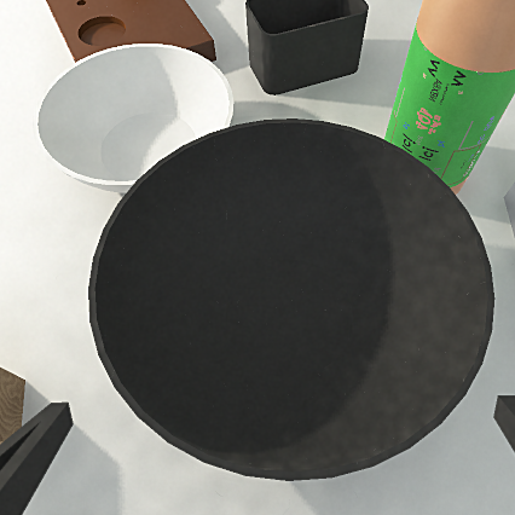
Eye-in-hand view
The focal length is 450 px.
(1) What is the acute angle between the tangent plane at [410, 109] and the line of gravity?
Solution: 0 degrees.
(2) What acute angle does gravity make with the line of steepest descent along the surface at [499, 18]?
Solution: 27 degrees.
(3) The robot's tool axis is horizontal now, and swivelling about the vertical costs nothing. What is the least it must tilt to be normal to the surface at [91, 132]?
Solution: 50 degrees.
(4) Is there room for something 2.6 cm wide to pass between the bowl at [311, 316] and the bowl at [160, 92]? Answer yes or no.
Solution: No.
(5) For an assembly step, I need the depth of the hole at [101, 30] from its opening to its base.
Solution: 0.6 cm.
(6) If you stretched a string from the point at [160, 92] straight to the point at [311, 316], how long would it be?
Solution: 20.3 cm.
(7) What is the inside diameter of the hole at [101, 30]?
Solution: 3.7 cm.
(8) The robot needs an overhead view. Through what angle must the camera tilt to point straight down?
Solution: 30 degrees.
